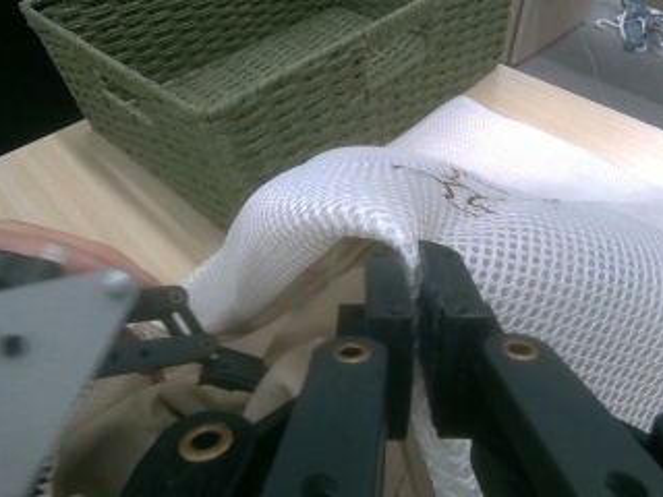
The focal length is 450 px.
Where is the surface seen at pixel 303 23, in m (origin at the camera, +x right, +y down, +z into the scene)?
(-0.034, -0.282, 0.566)

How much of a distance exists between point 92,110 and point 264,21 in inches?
8.99

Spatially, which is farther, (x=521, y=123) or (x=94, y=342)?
(x=521, y=123)

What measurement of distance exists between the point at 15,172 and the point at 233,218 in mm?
240

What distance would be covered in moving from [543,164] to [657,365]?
10.88 inches

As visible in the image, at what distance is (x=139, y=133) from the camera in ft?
1.209

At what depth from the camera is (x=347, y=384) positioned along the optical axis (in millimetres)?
62

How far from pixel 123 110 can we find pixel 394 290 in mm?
346

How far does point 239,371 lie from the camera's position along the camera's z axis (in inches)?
7.34

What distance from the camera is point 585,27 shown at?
2031mm

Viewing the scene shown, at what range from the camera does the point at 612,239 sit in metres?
0.140

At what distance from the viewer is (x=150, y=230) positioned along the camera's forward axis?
37.3 centimetres

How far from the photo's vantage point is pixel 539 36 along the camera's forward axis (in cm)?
183.6

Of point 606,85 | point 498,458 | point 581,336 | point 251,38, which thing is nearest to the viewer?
point 498,458

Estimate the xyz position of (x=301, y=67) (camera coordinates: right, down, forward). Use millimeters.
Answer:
(-19, -118, 295)

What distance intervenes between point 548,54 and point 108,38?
199.6cm

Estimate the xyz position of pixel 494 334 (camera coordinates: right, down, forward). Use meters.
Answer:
(0.028, 0.015, 0.074)

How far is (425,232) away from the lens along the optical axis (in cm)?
12.2

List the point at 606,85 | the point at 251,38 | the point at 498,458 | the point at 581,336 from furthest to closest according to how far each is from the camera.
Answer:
1. the point at 606,85
2. the point at 251,38
3. the point at 581,336
4. the point at 498,458

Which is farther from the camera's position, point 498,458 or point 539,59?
point 539,59

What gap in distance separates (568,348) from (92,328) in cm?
12.1

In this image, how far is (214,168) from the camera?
30.3 cm

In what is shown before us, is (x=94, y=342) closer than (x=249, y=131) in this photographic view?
Yes
